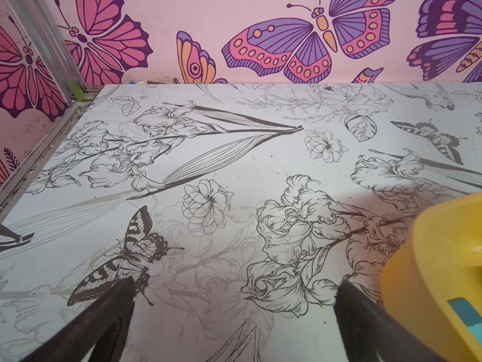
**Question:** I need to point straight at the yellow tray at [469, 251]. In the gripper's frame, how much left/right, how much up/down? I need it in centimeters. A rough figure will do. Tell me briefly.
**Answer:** Go 21 cm right and 5 cm down.

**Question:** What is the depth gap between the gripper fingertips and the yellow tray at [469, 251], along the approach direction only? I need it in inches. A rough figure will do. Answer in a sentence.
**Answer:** The remaining forward travel before the fingers are even with the yellow tray at [469, 251] is 3 in.

